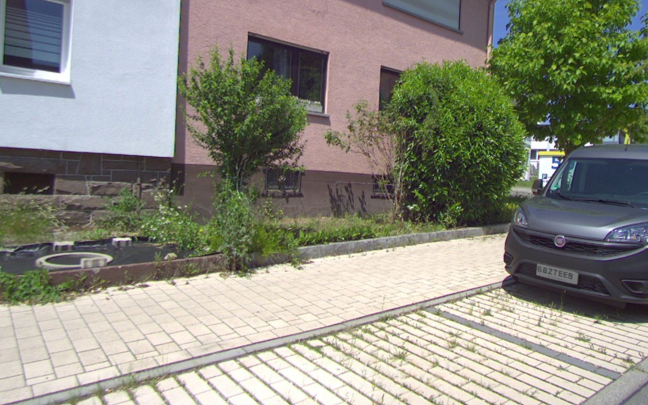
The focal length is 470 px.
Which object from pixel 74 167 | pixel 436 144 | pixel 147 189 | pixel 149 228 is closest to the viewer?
pixel 149 228

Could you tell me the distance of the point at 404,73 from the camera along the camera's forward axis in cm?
1003

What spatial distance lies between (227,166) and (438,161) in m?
4.15

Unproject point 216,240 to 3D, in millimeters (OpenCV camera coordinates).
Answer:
(-1385, 469, 6148)

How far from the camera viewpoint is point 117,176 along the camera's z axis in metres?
7.70

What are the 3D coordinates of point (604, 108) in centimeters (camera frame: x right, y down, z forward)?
(741, -237, 1193)

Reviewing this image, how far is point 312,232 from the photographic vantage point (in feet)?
25.4

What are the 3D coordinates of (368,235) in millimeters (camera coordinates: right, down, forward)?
(713, 489, 7403)

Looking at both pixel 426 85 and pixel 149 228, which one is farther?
pixel 426 85

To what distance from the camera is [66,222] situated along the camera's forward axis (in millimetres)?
7354

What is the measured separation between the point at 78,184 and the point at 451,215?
6.47m

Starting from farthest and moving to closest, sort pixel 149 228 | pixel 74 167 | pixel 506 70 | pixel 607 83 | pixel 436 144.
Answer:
1. pixel 506 70
2. pixel 607 83
3. pixel 436 144
4. pixel 74 167
5. pixel 149 228

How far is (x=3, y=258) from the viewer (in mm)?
5833

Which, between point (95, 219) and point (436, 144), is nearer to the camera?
point (95, 219)

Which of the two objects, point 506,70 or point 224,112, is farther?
point 506,70

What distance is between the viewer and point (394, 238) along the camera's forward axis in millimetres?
7532

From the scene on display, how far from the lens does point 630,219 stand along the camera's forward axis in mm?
4566

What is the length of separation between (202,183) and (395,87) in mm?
4560

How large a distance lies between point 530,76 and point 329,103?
18.5ft

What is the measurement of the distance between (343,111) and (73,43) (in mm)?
5337

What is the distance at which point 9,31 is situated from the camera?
690 cm

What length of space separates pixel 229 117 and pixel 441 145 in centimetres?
408

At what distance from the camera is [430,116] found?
8.74m
